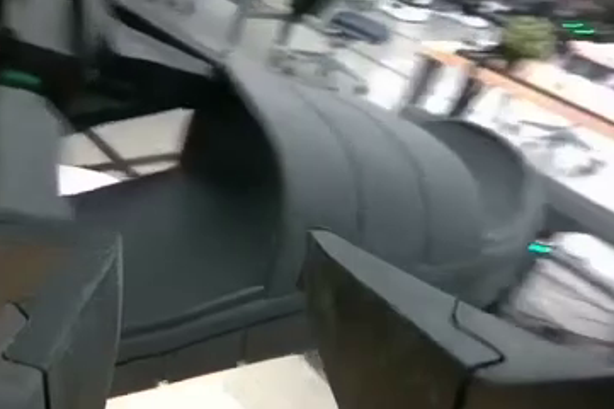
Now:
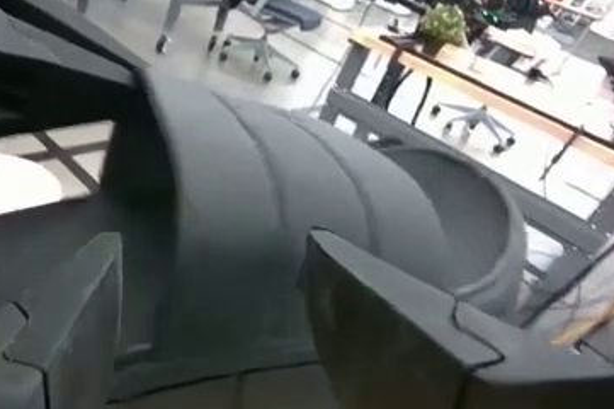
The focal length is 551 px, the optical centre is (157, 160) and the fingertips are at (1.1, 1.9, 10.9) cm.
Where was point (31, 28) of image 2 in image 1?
[140, 34]
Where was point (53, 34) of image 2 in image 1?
[155, 38]
